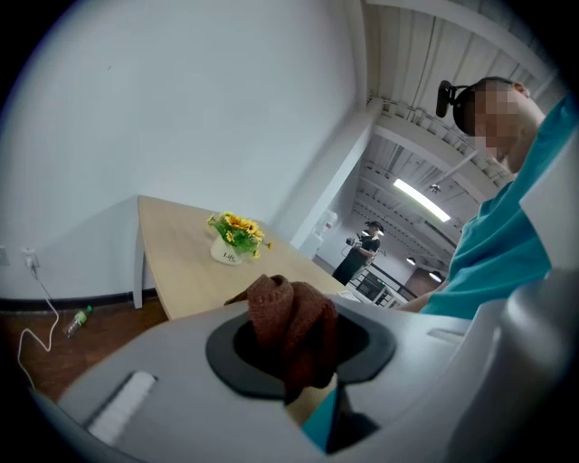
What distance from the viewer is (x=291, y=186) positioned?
4.396ft

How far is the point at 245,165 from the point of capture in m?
0.789

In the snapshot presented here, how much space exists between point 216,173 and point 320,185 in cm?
106.9

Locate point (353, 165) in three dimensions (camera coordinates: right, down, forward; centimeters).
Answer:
(86.4, -89.0, 169.6)

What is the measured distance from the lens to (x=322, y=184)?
1426 mm

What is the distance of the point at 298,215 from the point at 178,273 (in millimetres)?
1302

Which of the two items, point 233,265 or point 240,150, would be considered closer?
point 233,265

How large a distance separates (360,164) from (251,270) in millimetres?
3410

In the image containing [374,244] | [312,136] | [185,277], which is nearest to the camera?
[185,277]

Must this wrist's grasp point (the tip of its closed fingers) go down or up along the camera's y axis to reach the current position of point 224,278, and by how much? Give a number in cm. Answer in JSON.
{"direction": "down", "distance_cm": 10.3}

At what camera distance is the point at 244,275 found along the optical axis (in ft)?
1.542

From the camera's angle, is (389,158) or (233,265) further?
(389,158)

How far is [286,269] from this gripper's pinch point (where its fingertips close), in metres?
0.613

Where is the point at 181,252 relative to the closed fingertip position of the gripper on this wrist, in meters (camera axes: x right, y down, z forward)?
(-0.353, 0.021, 0.249)

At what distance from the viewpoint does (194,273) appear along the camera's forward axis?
330 mm

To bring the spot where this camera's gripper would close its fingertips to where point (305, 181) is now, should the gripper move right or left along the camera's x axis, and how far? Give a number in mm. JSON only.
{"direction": "right", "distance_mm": 153}

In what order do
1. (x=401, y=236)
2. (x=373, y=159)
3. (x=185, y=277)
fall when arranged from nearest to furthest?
(x=185, y=277) → (x=373, y=159) → (x=401, y=236)

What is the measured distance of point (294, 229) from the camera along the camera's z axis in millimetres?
1517

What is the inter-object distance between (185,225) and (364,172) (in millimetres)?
4037

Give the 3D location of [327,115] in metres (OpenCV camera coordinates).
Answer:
(0.342, -1.055, 1.023)

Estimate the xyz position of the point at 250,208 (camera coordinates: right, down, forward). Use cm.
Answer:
(-33.0, -16.7, 107.1)

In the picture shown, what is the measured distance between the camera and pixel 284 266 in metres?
0.729

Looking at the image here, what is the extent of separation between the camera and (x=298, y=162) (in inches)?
46.44

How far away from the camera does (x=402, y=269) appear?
4.270 m

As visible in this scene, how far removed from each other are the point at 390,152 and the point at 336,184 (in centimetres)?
165.2

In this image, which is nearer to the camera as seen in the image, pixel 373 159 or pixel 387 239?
pixel 373 159

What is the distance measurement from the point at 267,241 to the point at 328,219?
1456mm
